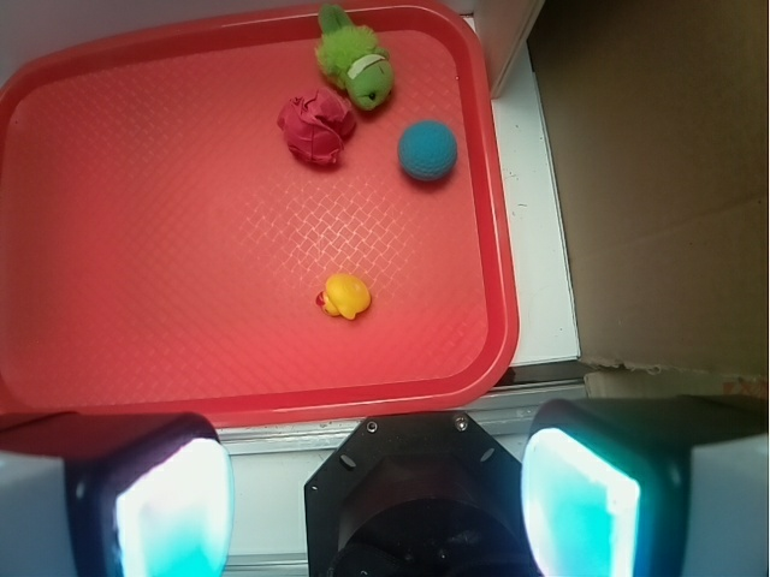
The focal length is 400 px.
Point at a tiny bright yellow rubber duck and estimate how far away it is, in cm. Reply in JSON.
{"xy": [344, 297], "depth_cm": 27.5}
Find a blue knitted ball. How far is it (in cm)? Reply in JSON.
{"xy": [427, 150], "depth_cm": 26.8}
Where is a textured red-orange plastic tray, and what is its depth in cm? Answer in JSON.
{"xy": [143, 362], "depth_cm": 29.6}
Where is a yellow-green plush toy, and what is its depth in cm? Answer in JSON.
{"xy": [355, 60], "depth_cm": 27.8}
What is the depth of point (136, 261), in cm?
30.3
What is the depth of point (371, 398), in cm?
27.5
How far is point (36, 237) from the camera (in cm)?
30.8
